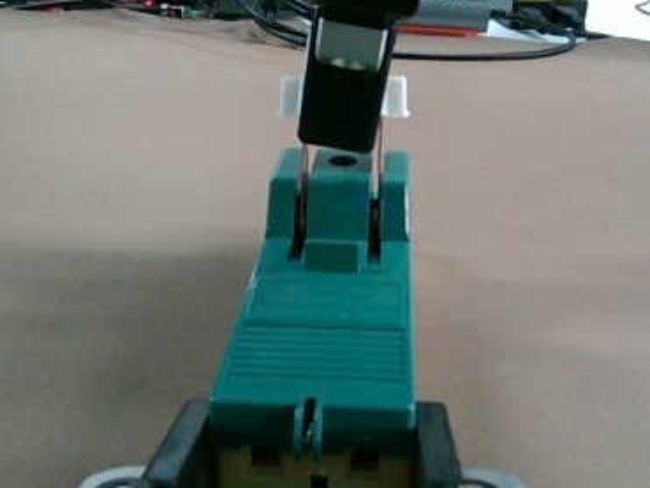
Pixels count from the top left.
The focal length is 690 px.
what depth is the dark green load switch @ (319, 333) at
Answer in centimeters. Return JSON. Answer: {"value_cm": 16.1}
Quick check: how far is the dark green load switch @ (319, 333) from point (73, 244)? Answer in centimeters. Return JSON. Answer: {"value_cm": 13.8}
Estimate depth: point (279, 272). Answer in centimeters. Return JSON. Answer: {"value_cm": 18.4}
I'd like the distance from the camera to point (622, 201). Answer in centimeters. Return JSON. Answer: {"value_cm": 30.0}
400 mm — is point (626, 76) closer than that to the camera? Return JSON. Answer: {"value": false}
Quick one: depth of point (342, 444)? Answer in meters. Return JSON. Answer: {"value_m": 0.143}
